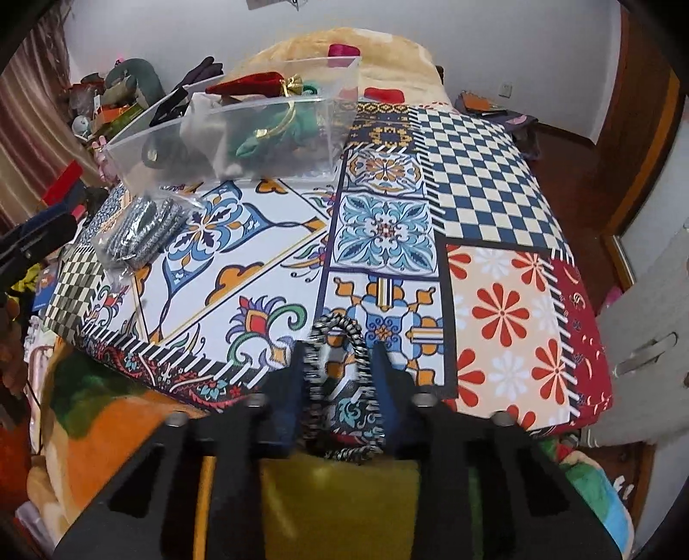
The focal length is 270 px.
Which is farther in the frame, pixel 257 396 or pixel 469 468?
pixel 257 396

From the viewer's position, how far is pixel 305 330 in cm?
13.4

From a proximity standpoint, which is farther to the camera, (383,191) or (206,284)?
(383,191)

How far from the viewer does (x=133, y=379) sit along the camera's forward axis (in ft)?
0.403

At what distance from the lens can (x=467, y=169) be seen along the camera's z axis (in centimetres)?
19.9

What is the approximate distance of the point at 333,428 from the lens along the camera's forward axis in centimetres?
10.7

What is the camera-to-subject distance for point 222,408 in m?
0.113

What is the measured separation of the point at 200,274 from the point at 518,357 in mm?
201

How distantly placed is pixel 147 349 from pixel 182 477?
11.8cm

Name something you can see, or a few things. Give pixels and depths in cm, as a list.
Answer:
- box (241, 129): 16.1 cm

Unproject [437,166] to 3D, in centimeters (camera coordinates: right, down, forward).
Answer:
(8.7, -10.4, 20.3)

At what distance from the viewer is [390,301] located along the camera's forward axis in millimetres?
142

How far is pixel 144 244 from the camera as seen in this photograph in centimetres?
16.6

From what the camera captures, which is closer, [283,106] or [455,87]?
[283,106]

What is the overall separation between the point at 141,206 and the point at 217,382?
164 millimetres

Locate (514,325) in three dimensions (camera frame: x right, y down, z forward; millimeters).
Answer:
(102, 22, 128)

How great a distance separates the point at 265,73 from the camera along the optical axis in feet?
0.561

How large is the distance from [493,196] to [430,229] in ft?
0.248
